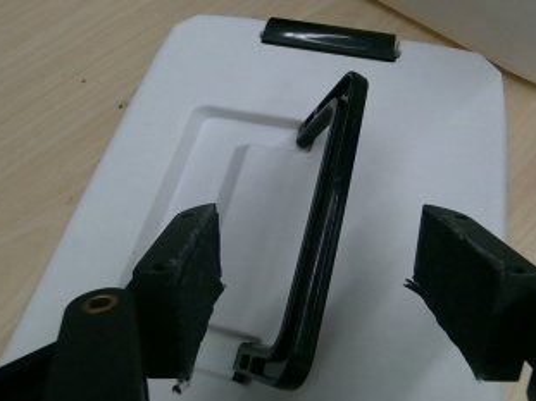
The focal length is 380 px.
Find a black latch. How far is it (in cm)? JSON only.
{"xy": [331, 40], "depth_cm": 18.7}
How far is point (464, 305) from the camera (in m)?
0.082
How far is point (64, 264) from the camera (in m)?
0.152
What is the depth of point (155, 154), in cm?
17.1
